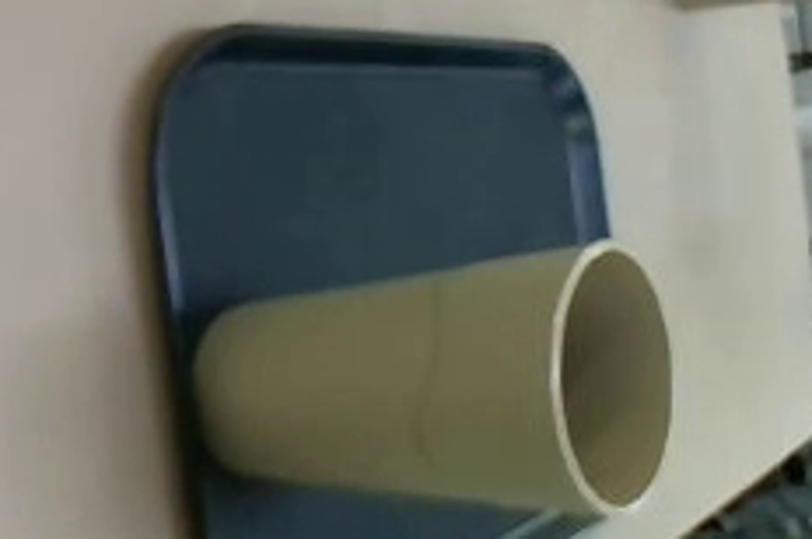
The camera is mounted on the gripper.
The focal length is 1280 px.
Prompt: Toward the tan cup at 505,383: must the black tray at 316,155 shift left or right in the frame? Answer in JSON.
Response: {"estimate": "right"}

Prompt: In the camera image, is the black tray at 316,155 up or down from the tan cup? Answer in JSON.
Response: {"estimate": "up"}

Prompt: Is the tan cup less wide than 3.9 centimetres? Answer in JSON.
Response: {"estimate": false}

